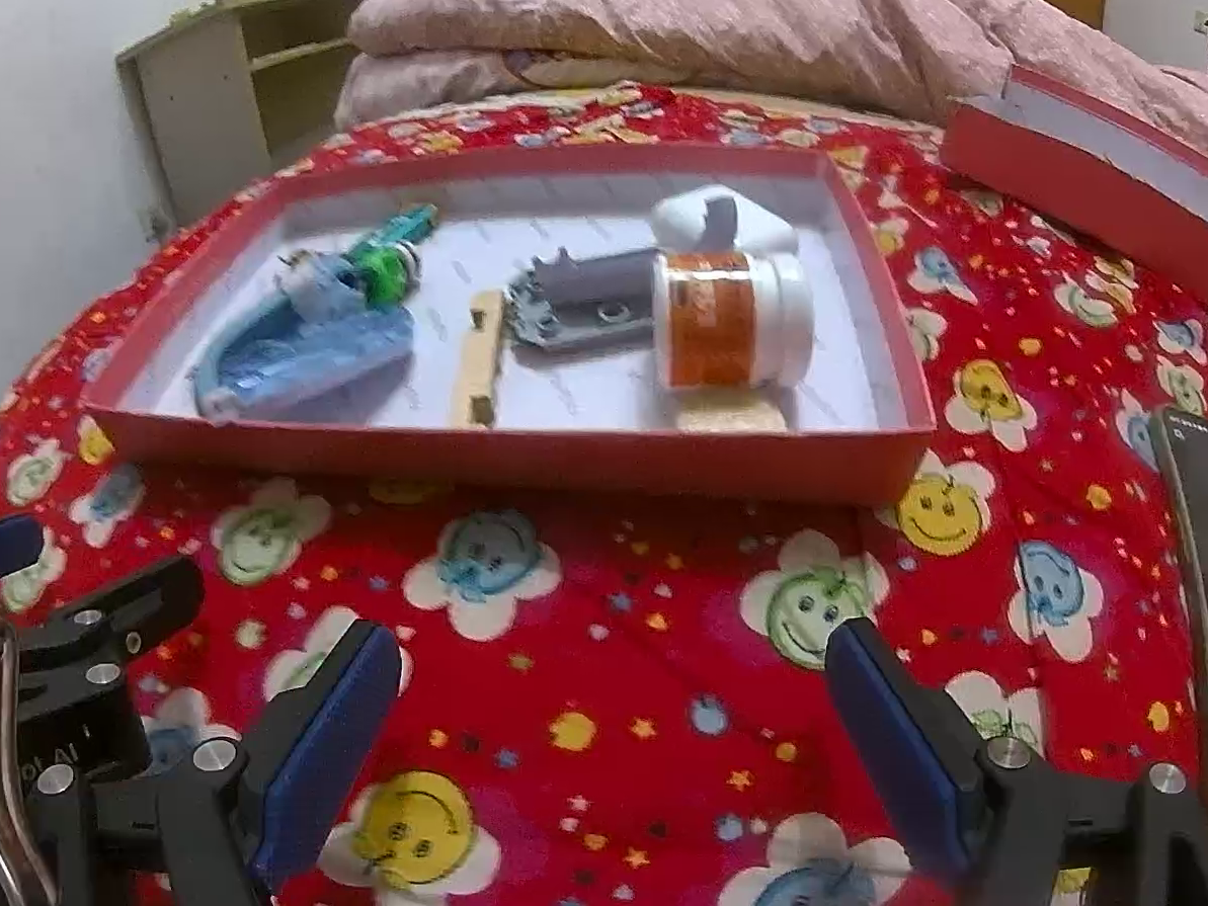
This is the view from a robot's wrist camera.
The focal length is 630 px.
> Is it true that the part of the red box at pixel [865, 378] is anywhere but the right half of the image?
no
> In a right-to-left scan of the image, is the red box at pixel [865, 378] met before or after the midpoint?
before
